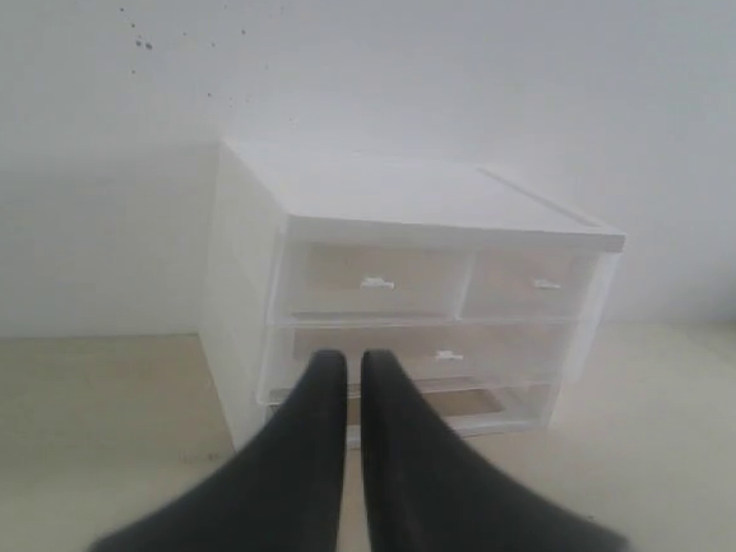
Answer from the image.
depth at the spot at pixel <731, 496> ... 633 mm
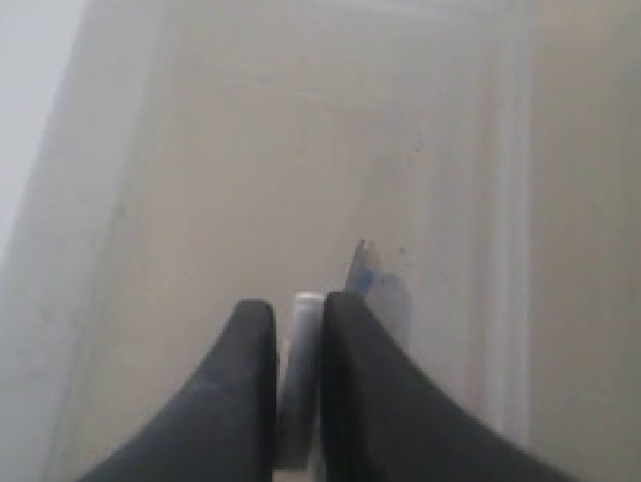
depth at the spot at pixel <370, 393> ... 90 mm
